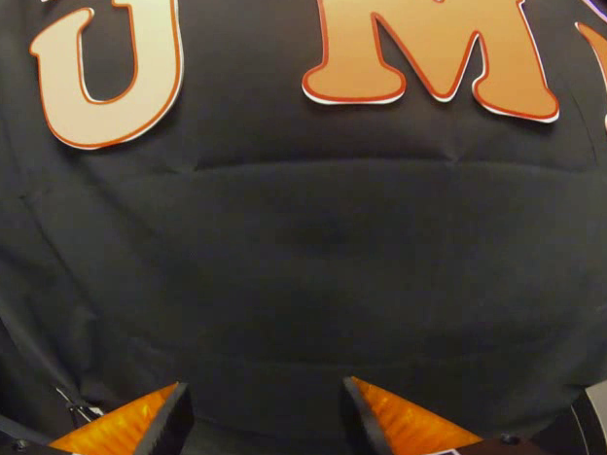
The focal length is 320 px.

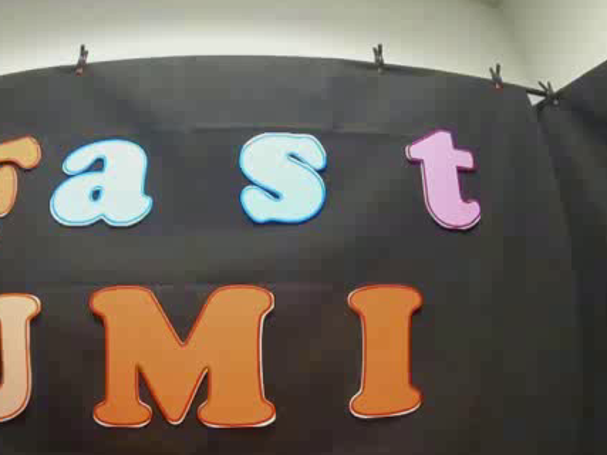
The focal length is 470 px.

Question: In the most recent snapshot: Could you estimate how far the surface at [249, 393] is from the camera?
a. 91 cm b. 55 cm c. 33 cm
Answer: a

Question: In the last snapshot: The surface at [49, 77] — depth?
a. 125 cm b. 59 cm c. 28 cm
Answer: a

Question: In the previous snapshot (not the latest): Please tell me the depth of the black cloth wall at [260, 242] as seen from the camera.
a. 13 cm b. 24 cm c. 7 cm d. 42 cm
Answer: d

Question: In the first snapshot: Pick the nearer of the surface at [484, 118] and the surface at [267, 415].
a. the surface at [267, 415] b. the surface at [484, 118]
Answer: b

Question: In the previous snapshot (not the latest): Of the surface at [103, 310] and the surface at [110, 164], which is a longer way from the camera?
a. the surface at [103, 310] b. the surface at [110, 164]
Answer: a

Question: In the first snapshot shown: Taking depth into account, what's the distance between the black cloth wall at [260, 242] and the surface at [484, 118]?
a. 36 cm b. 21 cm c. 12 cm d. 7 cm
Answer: a

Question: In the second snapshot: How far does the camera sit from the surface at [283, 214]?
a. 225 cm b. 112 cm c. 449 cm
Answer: b

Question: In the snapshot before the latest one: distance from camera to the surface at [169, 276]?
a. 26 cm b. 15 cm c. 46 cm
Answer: c

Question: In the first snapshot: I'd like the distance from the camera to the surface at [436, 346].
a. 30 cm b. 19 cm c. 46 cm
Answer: c

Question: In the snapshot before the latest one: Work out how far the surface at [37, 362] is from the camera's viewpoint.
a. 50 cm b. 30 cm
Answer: a

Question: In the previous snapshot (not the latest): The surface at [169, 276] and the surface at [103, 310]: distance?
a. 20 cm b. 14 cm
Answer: a

